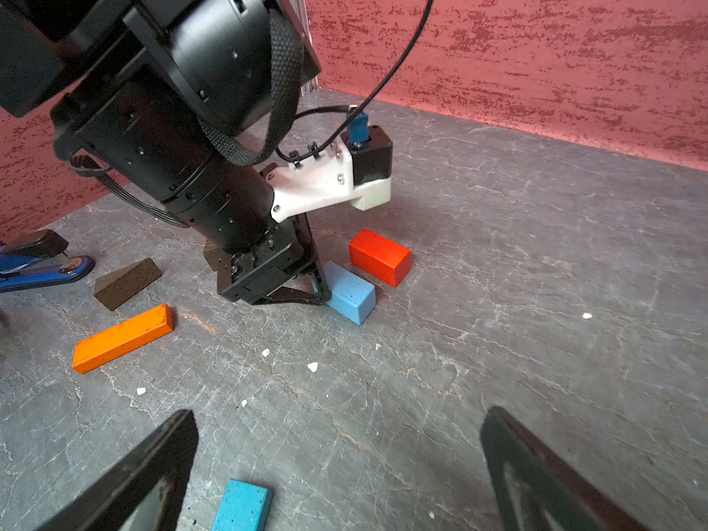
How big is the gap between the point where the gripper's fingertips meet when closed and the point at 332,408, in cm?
15.5

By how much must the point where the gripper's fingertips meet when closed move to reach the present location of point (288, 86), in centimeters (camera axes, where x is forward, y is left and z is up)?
(3.9, 2.5, 12.6)

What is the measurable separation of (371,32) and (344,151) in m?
0.546

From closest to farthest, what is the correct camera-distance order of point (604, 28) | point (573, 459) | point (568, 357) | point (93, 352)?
point (573, 459), point (568, 357), point (93, 352), point (604, 28)

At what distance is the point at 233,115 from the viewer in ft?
0.477

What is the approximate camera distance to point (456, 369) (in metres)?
0.252

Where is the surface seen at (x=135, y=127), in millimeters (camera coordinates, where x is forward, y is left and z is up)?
(137, 107, 63)

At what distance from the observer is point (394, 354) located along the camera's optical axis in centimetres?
26.5

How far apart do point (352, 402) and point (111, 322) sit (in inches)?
11.07

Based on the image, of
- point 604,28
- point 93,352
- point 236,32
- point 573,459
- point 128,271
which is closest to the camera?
point 236,32

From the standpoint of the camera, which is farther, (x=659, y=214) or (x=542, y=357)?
(x=659, y=214)

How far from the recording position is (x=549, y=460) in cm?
7.5

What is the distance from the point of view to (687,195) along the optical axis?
14.10 inches

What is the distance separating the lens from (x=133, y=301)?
0.332m

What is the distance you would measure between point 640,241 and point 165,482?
424 millimetres

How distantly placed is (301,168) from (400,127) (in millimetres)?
400

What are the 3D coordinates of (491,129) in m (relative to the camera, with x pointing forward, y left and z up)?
(0.504, -0.225, 0.209)

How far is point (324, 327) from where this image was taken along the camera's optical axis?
28.8 cm

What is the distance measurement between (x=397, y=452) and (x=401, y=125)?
49.8 centimetres

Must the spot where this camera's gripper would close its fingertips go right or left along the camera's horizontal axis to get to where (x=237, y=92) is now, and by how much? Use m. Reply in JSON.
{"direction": "left", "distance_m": 0.050}

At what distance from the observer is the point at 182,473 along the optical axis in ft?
0.279

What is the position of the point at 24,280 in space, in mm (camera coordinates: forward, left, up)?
(356, 427, -18)

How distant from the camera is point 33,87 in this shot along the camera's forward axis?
10.9cm

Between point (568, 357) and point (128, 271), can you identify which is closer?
point (568, 357)

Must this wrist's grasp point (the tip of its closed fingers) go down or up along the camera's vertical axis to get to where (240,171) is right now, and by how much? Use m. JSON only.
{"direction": "up", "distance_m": 0.105}

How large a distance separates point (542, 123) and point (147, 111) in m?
0.553

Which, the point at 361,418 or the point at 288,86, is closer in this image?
the point at 288,86
